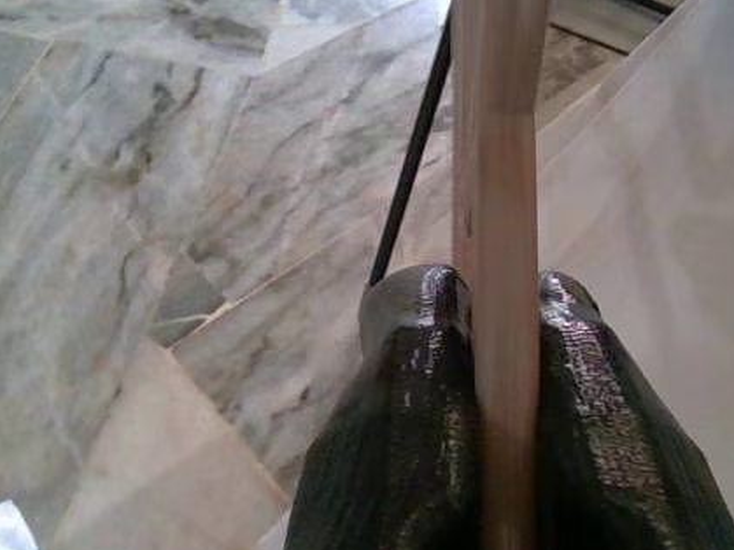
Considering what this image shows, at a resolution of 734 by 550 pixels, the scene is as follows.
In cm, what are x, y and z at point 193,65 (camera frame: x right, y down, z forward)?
(-25.7, -31.2, 108.8)

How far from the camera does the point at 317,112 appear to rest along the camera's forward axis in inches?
41.64

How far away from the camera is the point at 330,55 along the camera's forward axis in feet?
3.674

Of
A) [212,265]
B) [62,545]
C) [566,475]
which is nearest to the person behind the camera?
[566,475]

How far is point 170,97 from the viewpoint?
41.45 inches

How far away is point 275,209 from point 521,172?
0.913m

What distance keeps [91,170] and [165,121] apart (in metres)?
0.124

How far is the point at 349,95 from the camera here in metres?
1.081

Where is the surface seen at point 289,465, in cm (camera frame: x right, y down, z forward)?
(-8.4, 21.2, 79.3)

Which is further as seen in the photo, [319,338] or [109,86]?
[109,86]

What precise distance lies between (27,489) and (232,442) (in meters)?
0.212

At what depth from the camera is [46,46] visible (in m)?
1.086

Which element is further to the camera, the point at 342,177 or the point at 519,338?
the point at 342,177

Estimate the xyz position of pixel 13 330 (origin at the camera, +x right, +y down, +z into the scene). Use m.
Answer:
(-0.411, 0.065, 0.857)

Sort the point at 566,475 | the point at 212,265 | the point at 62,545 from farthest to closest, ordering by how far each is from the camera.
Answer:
the point at 212,265, the point at 62,545, the point at 566,475

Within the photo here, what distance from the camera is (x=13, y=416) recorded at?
0.805 meters

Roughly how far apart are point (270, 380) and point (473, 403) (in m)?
0.795

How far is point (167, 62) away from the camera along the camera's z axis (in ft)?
3.571

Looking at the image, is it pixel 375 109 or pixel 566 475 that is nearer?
pixel 566 475

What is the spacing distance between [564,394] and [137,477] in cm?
79.1

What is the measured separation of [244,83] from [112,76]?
7.39 inches

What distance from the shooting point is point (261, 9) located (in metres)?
1.161

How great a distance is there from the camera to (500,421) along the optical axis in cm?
6.3
